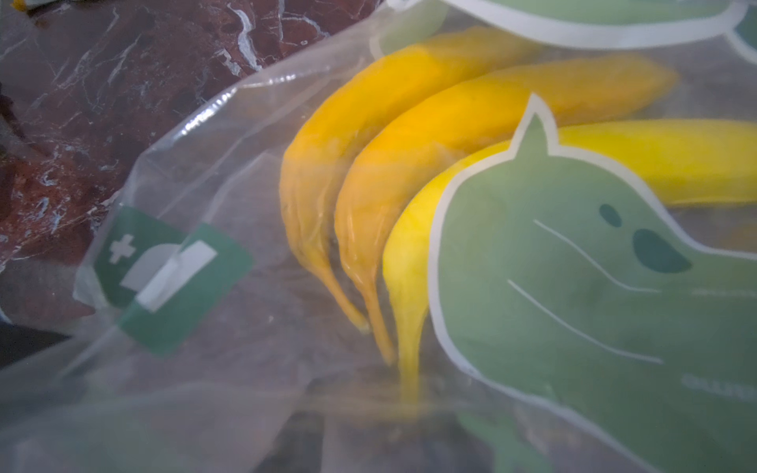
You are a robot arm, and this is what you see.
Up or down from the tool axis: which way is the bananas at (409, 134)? up
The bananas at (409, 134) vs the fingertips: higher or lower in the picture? higher
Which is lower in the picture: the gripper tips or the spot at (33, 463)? the spot at (33, 463)
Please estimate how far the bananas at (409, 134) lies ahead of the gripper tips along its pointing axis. 0.054 m
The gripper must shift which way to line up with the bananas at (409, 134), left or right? right
